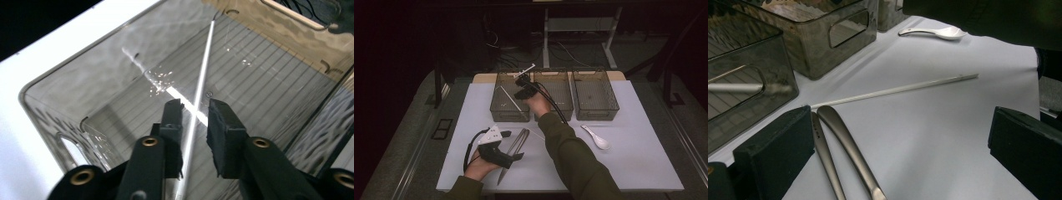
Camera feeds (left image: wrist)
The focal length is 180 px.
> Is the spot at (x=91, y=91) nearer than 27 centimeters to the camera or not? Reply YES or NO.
YES
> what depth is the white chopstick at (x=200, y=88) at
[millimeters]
206
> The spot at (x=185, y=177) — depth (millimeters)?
165
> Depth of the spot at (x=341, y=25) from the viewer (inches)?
7.0
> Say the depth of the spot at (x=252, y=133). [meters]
0.181
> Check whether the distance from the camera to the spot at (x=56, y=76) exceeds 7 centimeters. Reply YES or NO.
YES
